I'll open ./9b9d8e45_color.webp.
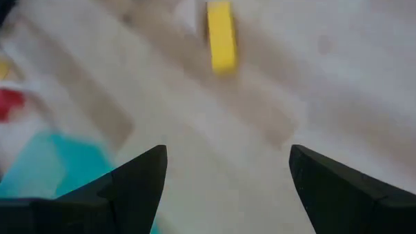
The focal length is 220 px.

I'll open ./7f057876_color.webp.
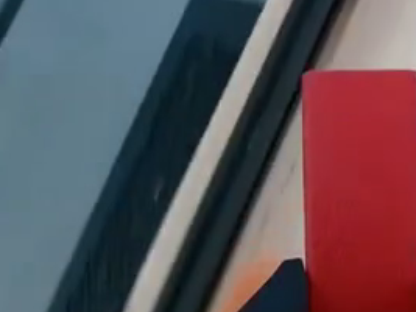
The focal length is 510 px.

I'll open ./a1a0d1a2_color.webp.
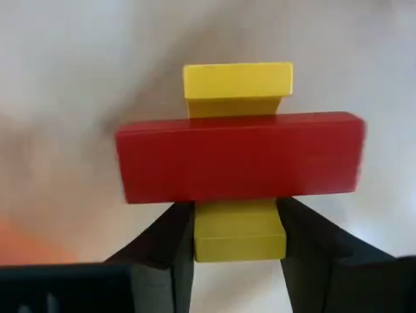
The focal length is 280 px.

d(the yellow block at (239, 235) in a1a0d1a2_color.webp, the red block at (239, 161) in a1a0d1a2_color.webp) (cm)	2
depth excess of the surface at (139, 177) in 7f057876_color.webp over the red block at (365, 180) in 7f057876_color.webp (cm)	52
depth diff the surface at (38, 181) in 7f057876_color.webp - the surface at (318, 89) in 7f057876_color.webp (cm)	134
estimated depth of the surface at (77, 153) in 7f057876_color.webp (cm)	142
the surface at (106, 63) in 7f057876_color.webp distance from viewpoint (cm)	150
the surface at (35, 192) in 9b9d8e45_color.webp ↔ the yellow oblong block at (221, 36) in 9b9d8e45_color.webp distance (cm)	32
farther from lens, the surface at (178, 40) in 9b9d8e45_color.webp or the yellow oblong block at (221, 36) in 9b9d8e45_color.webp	surface at (178, 40) in 9b9d8e45_color.webp
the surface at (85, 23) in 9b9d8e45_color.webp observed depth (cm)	35
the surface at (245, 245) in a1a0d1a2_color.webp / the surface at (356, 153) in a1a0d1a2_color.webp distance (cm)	5
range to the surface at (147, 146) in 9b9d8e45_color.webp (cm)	27
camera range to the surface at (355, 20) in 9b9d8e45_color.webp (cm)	20
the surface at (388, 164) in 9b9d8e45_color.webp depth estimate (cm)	18
